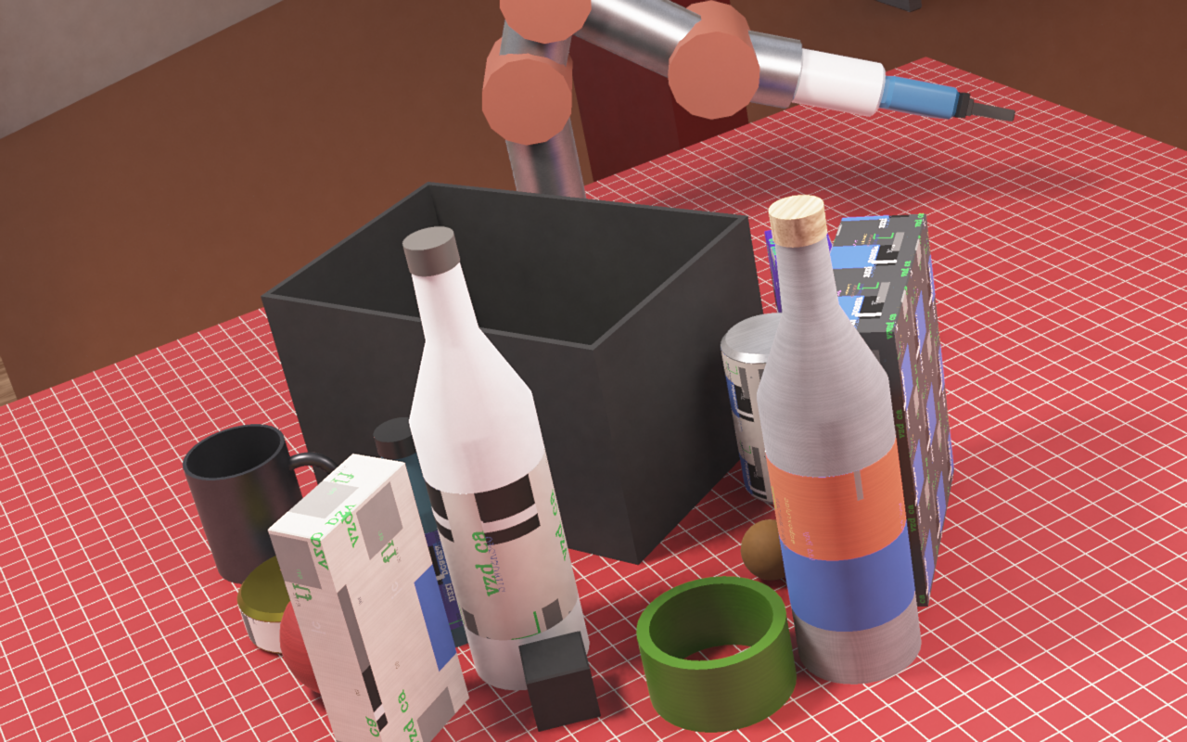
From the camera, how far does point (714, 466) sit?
4.413ft

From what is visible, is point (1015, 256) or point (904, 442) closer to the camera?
point (904, 442)

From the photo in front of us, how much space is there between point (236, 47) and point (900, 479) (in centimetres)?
421.9

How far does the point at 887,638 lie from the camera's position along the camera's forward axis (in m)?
1.116

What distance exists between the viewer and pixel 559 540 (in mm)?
1160

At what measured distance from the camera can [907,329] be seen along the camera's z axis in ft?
3.706

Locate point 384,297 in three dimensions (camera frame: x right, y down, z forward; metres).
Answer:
(-0.165, -0.058, 1.473)

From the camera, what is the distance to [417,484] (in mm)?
1187

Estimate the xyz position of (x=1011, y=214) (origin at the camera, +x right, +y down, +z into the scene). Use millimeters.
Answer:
(367, -137, 1643)

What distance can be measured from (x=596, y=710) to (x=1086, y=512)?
1.171 feet

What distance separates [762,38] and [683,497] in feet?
1.436

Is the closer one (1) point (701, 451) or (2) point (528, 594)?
(2) point (528, 594)

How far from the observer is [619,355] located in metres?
1.226

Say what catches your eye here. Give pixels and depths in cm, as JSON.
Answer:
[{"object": "mug", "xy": [246, 494], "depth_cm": 131.4}, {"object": "bottle", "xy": [834, 469], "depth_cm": 105.4}]

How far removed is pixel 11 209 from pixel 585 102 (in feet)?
6.553

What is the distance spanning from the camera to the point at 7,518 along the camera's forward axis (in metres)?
1.501

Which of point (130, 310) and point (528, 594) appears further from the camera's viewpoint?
point (130, 310)

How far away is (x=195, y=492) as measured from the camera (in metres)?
1.326
